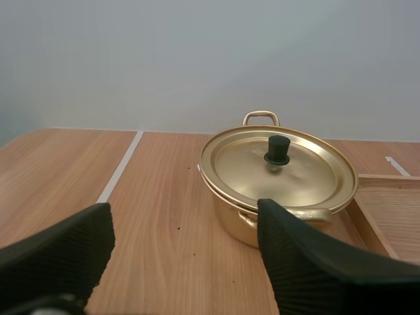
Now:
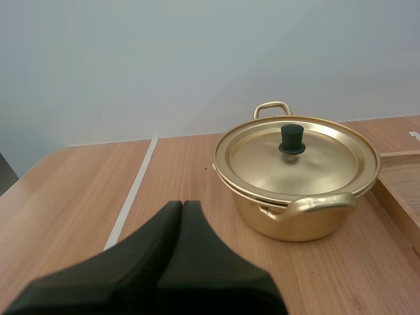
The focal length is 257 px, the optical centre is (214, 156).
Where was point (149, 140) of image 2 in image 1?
[135, 132]
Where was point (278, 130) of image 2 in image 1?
[266, 140]
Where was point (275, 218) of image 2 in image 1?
[253, 225]
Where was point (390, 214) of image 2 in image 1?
[360, 233]
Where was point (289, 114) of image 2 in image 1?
[277, 125]
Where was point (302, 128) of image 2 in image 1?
[288, 140]
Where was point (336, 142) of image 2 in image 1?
[320, 158]
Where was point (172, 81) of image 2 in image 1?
[165, 76]
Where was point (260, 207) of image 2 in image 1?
[239, 213]
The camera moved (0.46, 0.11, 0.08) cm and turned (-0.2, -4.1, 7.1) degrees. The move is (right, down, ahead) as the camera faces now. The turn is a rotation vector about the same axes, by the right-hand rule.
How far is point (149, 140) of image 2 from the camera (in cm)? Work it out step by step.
Match in image 1: (135, 132)
Lens distortion: small
Corrected for the turn = (135, 132) rotated by (0.2, 4.1, -7.1) degrees = (152, 140)
Disparity in x = 152 - 149 = 3 px, too small to triangulate
Depth by eye ≈ 49.9 cm
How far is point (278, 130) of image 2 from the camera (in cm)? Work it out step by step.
Match in image 1: (266, 140)
Lens distortion: small
Corrected for the turn = (266, 140) rotated by (0.2, 4.1, -7.1) degrees = (283, 131)
Disparity in x = 283 - 278 = 5 px, too small to triangulate
Depth by eye ≈ 32.7 cm
